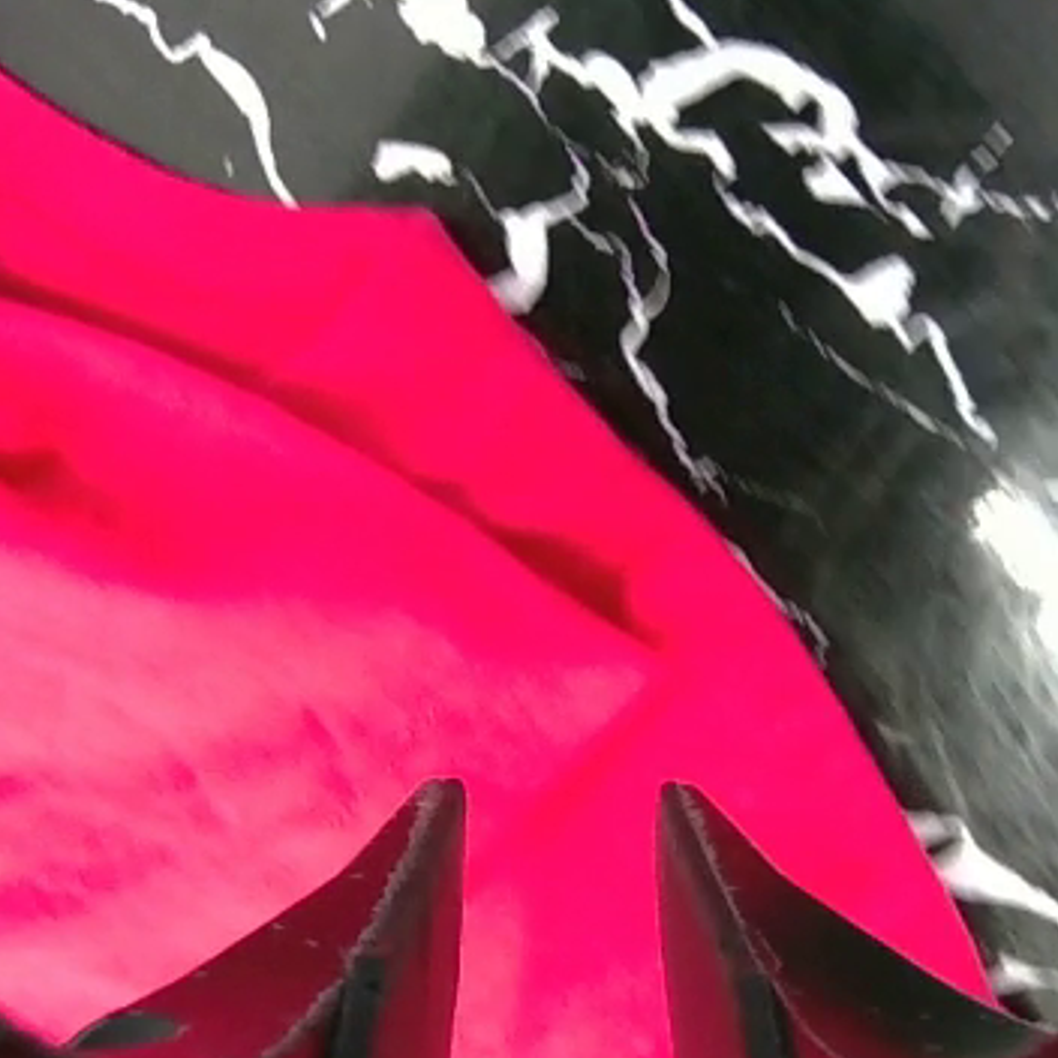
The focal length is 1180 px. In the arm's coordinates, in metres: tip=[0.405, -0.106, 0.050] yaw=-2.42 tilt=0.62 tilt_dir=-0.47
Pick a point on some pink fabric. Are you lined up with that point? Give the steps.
Pink fabric: at (22, 668)
Where the gripper would land if lowered vertically: (613, 724)
Gap right in the picture: about -0.102 m
Gap up in the picture: about 0.002 m
Picture right, in the arm's axes = (cos(yaw), sin(yaw)) = (cos(-2.42), sin(-2.42)) = (-0.751, -0.661)
Picture up, in the arm's axes = (-sin(yaw), cos(yaw)) = (0.661, -0.751)
Move = gap right * picture right + gap up * picture up = -0.102 * (-0.751, -0.661) + 0.002 * (0.661, -0.751) = (0.078, 0.066) m
Goal = tip + move = (0.405, -0.106) + (0.078, 0.066) = (0.483, -0.040) m
Length of the move = sqrt(0.078^2 + 0.066^2) = 0.102 m
Lined up (within 0.02 m)? 0.102 >= 0.02, so no
